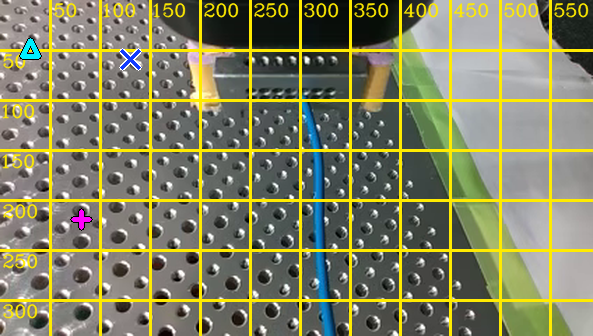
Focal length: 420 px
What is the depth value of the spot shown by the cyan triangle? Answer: 12.3 in
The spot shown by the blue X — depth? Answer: 13.0 in
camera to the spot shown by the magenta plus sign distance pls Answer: 9.9 in
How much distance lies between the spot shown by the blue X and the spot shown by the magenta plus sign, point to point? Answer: 5.4 in
